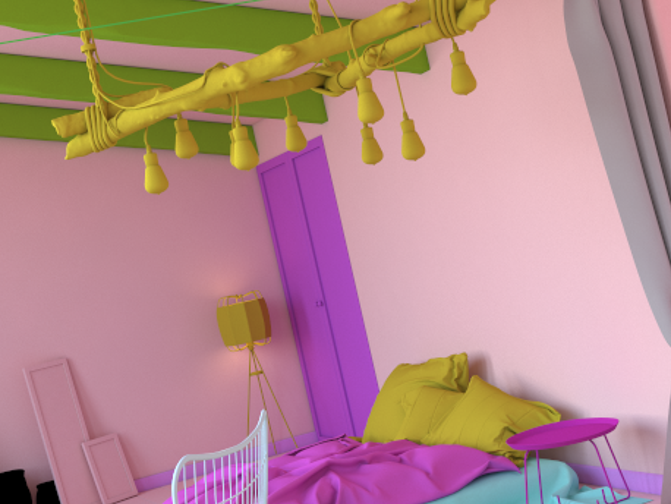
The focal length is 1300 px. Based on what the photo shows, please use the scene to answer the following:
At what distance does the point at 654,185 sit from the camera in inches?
245

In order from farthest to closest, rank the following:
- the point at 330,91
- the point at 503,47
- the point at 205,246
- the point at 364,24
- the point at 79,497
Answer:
the point at 205,246
the point at 79,497
the point at 503,47
the point at 330,91
the point at 364,24

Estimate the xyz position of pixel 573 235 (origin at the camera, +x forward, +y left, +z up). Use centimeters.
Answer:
(726, -131, 9)

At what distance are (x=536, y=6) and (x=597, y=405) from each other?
2248 millimetres

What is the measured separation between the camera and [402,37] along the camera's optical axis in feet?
17.5

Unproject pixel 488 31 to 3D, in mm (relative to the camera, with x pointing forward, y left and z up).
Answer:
(7638, -892, 1290)

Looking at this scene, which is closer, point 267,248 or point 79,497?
point 79,497

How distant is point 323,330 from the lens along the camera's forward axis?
11.1 metres

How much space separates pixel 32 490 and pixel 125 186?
2.72 metres

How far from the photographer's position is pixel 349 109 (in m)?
9.67

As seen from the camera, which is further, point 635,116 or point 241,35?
point 241,35

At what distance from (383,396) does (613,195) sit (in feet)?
8.59

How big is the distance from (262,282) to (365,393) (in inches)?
67.5

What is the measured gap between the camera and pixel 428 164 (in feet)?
28.5

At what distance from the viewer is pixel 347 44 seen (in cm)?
499

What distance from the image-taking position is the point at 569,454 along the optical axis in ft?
25.6

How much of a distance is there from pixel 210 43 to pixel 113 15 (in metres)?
0.61

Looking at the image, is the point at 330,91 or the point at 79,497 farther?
the point at 79,497

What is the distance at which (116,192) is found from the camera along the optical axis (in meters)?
11.3

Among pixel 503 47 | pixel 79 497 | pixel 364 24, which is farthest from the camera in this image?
pixel 79 497

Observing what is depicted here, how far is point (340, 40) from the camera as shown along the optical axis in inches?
196

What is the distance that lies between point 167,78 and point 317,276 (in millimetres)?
2282

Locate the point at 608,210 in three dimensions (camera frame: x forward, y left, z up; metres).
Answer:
(6.91, -1.43, 0.22)
